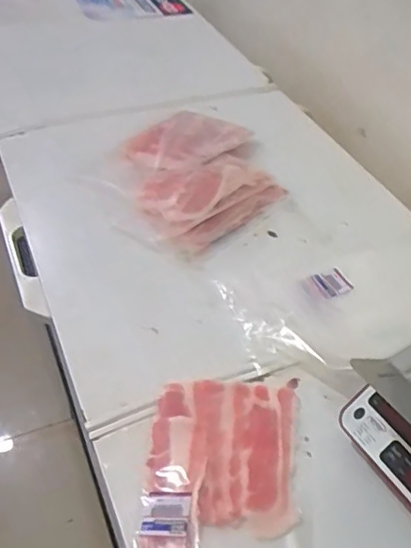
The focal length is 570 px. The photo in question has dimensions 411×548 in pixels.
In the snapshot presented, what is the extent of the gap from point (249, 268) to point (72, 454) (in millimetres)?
1208

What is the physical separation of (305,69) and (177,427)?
3.107ft

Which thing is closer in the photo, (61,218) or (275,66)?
(61,218)

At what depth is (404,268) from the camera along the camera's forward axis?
930 mm

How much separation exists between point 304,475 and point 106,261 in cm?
48.6

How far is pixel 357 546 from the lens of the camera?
593 mm

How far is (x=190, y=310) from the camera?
2.819 ft

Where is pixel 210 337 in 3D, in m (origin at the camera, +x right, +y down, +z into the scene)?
(0.008, 0.092, 0.818)

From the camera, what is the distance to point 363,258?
0.96 meters

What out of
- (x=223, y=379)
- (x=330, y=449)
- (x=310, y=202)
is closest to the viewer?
(x=330, y=449)

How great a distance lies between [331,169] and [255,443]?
2.252ft

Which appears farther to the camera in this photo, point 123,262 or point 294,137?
point 294,137

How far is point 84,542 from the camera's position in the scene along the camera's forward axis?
1620mm

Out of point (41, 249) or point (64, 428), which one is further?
point (64, 428)

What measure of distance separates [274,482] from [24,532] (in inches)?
50.67

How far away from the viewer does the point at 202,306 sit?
2.823 feet

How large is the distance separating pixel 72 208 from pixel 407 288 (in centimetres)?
61.5

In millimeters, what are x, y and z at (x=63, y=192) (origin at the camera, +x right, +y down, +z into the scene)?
(-262, -150, 1111)

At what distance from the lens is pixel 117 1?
1.83m

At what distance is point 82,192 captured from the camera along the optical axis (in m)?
1.11

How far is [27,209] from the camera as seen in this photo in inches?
43.41

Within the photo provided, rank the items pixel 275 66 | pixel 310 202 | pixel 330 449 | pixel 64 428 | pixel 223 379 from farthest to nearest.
pixel 64 428
pixel 275 66
pixel 310 202
pixel 223 379
pixel 330 449

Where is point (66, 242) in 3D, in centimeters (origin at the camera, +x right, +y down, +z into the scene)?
(-24.1, -5.3, 103.2)
